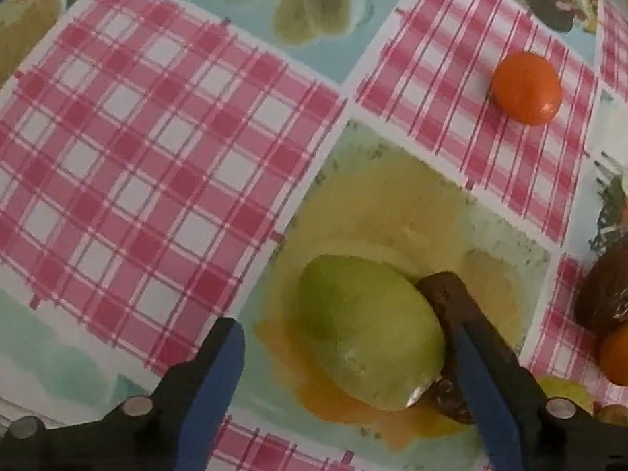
### Which way would a fan aimed from the green fruit at pixel (373, 332) at the dark wrinkled fruit at pixel (612, 293) push the air, left or right as seen by the camera?
Right.

### In a mirror-image copy of this photo, is the dark wrinkled fruit at pixel (612, 293) to the left or right of the green fruit at pixel (373, 332)?
Left.

